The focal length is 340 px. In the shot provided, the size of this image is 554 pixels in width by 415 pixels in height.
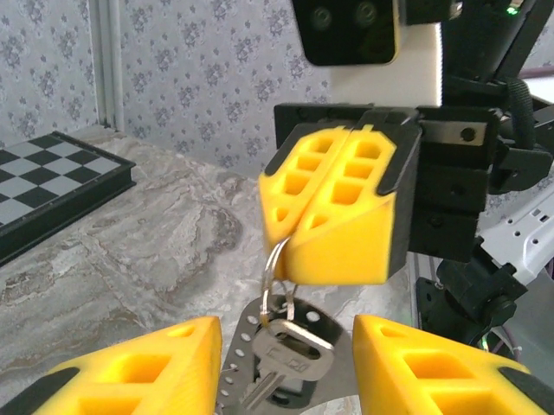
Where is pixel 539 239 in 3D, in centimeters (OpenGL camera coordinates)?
(28.1, -3.4, -36.5)

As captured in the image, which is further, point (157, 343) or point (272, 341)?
point (272, 341)

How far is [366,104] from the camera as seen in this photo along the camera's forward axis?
157 mm

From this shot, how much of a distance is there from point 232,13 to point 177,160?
1.009 ft

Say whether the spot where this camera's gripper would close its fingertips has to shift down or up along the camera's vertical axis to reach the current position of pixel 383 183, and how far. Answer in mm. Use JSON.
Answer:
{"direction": "up", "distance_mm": 43}

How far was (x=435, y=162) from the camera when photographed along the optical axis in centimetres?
15.1

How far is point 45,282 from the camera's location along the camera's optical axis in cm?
40.9

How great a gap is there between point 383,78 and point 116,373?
14.4 centimetres

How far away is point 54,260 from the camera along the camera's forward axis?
17.22 inches

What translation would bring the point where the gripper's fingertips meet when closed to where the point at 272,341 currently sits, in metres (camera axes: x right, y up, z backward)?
(-0.004, -0.007, -0.015)

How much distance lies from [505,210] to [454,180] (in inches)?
13.66

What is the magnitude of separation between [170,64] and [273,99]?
0.786ft

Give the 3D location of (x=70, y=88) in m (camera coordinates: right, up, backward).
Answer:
(-0.439, 0.249, -0.701)

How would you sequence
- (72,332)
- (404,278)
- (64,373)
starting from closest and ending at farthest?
(64,373) < (72,332) < (404,278)

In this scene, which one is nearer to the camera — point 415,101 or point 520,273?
point 415,101

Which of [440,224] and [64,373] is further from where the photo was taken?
[440,224]

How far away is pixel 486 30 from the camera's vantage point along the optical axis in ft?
0.597

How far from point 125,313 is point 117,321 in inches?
0.50

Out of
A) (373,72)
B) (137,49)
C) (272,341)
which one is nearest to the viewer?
(272,341)

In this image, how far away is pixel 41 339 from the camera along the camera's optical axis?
35.3 cm

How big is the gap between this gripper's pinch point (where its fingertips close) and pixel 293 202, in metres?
0.043

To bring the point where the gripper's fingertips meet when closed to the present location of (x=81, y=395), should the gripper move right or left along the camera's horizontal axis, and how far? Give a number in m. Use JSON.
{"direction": "left", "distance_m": 0.035}

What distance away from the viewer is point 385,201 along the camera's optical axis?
104 millimetres

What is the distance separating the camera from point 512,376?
2.36 inches

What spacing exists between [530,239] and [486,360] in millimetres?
380

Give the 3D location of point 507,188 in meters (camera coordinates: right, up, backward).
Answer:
(0.157, 0.013, -0.233)

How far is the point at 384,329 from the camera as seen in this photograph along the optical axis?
80 millimetres
